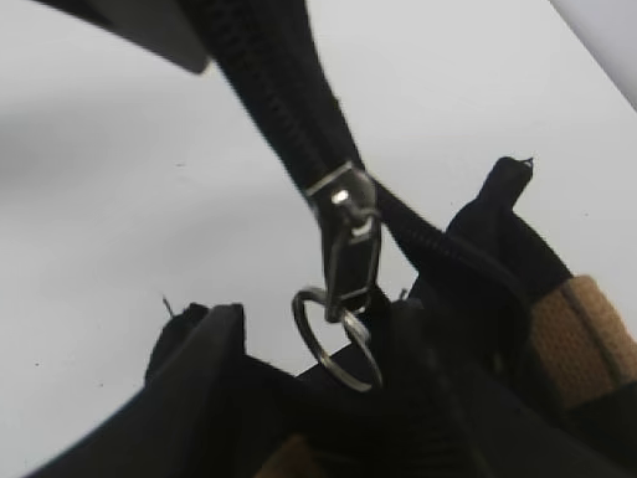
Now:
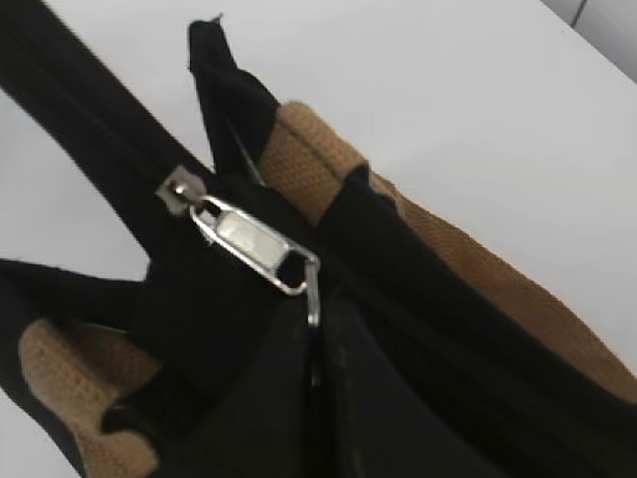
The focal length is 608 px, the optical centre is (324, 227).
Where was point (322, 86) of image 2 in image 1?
[455, 201]
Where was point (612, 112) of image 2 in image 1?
out of view
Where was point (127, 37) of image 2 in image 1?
hidden
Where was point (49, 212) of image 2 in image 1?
[148, 255]
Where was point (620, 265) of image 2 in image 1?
out of view
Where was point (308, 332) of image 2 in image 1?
on the gripper
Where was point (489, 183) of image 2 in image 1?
hidden
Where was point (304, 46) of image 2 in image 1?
[444, 155]
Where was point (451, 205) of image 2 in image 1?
hidden
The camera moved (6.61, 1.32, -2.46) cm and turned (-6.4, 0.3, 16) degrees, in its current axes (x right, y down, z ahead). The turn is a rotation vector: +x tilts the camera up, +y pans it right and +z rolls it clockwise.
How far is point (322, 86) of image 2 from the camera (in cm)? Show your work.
In image 1: (455, 201)
Lens distortion: small
With the camera's turn undone = (455, 201) rotated by (6.4, -0.3, -16) degrees = (432, 98)
Shift in x = 432 - 322 = 110 px
Pixels from centre = 432 - 324 = 108 px
Depth = (focal length · move right - pixels from centre · move ahead) / shift = (608 · 6.61 - 108 · (-2.46)) / 110 = (4018.88 - (-265.68)) / 110 = 4284.56 / 110 = 39.0 cm
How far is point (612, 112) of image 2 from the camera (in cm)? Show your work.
In image 1: out of view, so can't triangulate
Depth ≈ 37.7 cm
